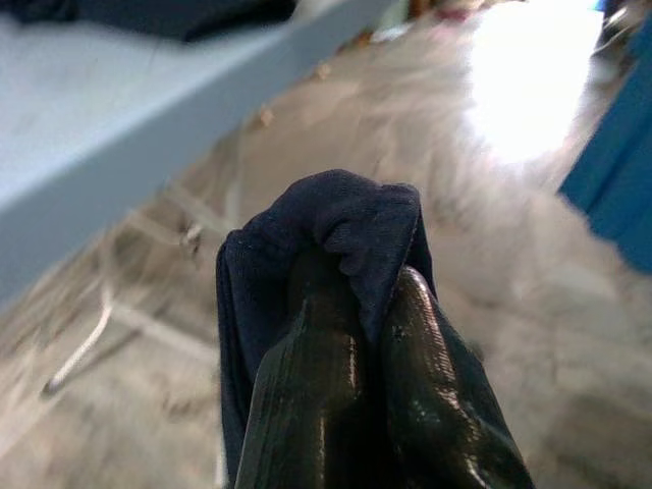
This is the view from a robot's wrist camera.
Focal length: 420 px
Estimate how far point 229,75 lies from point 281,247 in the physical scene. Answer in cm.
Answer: That's roughly 19.2 cm.
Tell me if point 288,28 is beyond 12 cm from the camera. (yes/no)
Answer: Yes.
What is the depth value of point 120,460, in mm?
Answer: About 821 mm from the camera.
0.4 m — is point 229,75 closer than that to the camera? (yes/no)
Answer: Yes.
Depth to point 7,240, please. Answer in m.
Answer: Maybe 0.166 m.
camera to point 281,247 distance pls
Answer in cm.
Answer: Looks like 9.6 cm.
